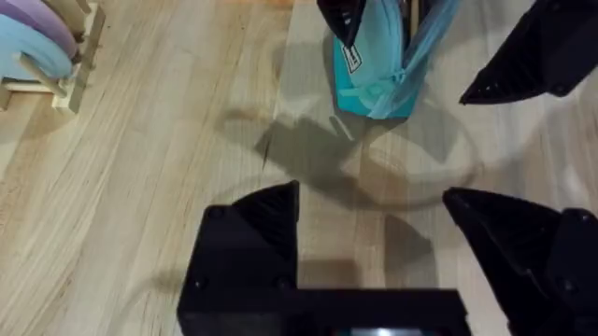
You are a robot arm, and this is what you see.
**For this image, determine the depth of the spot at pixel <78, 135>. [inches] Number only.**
12.7

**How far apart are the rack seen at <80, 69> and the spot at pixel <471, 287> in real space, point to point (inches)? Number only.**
16.4

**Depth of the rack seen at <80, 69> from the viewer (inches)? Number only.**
13.2

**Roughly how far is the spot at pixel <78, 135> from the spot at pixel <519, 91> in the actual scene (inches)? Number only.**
14.3

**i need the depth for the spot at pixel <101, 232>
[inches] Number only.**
11.5

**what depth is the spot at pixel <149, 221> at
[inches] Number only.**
11.7

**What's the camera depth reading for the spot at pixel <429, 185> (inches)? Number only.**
12.7

